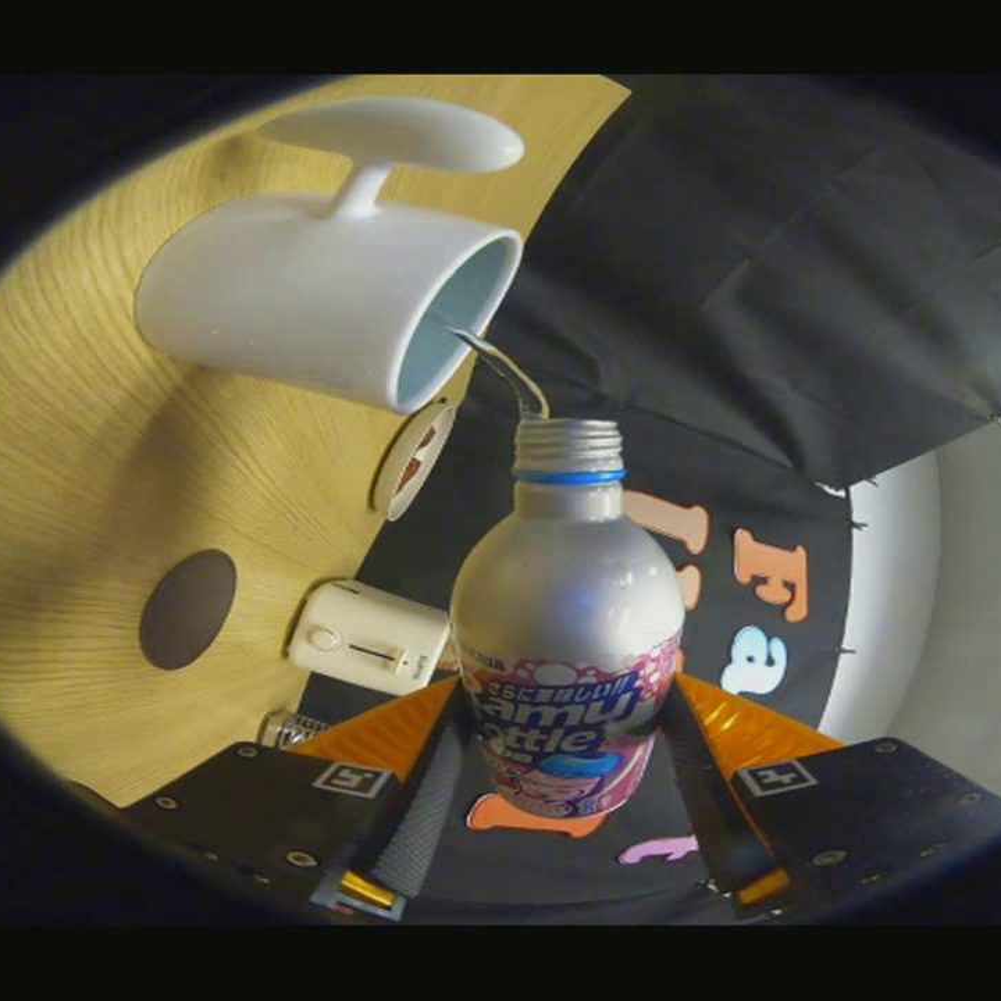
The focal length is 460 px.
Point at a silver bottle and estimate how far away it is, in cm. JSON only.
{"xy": [570, 599], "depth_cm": 9.9}
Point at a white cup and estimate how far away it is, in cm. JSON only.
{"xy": [310, 289], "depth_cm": 7.9}
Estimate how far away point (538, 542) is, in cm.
10.5
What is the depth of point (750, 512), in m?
0.959
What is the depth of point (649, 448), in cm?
90.7
